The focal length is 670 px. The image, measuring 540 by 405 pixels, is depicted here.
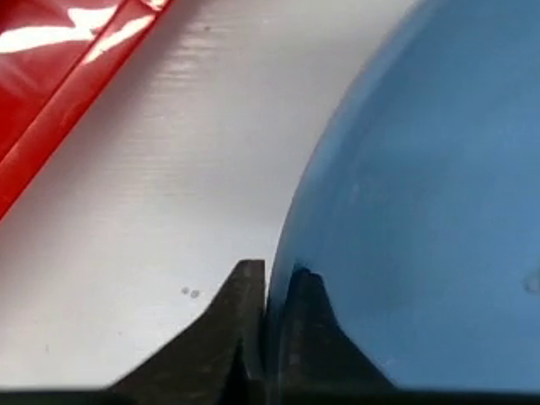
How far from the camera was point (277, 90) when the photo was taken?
1.060 feet

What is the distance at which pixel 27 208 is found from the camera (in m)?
0.326

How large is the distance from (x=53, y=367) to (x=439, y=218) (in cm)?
25.1

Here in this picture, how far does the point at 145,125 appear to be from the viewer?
1.057ft

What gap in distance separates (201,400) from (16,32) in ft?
0.896

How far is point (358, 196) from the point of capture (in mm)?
153

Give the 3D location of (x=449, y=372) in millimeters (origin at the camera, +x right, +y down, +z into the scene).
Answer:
(48, 46, 175)

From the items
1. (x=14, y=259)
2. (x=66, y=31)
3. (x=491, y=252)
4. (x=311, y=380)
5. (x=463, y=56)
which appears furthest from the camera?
(x=14, y=259)

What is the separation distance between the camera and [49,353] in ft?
1.122

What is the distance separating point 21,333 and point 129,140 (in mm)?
112

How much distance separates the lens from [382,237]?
0.520ft

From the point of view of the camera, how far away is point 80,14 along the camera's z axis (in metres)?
0.306

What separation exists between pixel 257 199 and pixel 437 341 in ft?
0.568

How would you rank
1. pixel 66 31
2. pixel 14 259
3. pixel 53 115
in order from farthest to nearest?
pixel 14 259 → pixel 66 31 → pixel 53 115

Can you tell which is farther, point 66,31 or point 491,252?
point 66,31

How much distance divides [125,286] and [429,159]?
0.220 metres

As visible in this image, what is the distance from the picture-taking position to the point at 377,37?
12.66 inches

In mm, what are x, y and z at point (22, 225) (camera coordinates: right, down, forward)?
(-119, 11, 327)

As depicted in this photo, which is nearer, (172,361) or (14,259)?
(172,361)

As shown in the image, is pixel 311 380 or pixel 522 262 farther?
pixel 522 262

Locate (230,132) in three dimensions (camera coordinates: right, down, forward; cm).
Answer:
(-1.9, -3.4, 32.6)

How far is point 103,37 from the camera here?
24.0cm

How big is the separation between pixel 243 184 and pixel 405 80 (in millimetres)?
192
